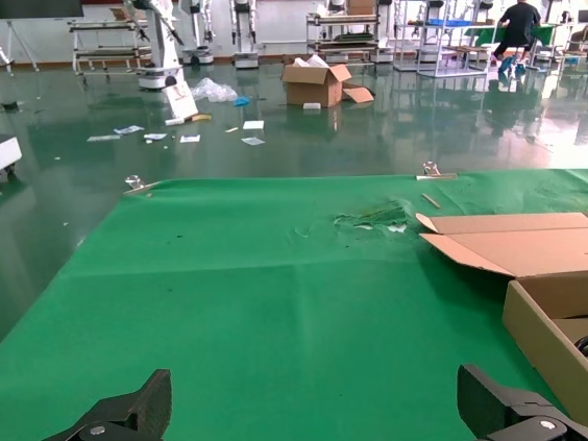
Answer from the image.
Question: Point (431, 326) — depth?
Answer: Somewhere near 0.42 m.

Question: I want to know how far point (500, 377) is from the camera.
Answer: 0.36 m from the camera.

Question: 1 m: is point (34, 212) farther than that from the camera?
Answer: Yes

